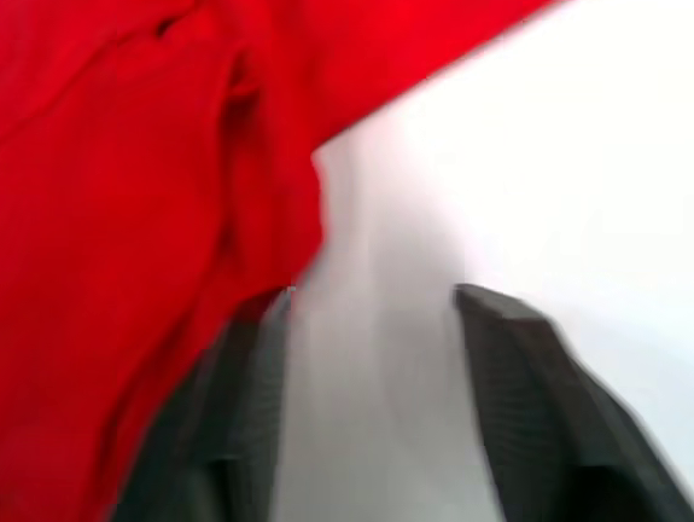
[INFO] measured depth of point <421, 230>: 11.5 cm
[INFO] measured depth of point <100, 132>: 12.8 cm
[INFO] measured depth of point <453, 290>: 10.9 cm
